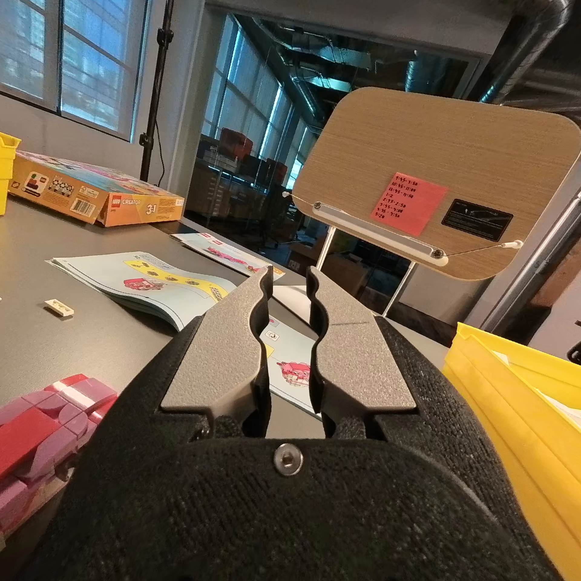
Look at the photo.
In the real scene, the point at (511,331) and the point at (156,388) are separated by 3.04 m, point to point.
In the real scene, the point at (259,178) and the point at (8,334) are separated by 4.88 m, point to point.
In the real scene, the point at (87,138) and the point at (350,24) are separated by 2.81 m, point to point.
